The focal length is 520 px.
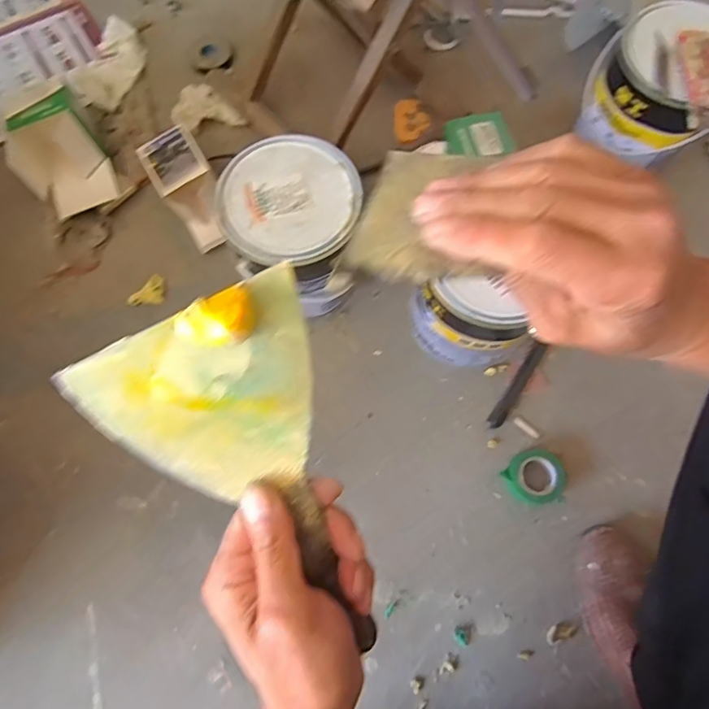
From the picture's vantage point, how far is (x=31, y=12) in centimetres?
83.6

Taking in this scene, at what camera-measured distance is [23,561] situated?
0.595m

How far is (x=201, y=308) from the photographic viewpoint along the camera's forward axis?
0.247 meters

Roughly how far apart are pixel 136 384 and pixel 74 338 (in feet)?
1.580

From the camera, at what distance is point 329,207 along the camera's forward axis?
55.3 centimetres

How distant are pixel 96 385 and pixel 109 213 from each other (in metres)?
0.547

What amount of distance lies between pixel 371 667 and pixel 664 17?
832 mm

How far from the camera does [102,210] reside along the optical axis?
0.707 metres

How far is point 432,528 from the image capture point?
24.29 inches

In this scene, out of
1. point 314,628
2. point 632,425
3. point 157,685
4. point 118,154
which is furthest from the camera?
point 118,154

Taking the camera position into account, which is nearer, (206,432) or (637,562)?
(206,432)

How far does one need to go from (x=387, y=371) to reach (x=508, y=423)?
16.4cm

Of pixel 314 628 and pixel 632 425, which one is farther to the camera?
pixel 632 425

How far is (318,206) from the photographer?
1.815 feet

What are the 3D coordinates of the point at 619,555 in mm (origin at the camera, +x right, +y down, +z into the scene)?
(294, 223, 578)

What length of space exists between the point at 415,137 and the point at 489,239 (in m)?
0.619

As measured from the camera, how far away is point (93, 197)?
0.694 metres

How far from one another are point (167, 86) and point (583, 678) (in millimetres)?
948

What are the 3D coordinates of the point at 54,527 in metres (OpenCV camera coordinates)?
(-0.351, 0.202, 0.609)

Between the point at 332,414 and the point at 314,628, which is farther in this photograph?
the point at 332,414

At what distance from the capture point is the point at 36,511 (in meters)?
0.612

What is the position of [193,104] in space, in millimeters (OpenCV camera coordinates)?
(-239, -371, 773)

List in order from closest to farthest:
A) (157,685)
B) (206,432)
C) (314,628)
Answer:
(314,628) → (206,432) → (157,685)
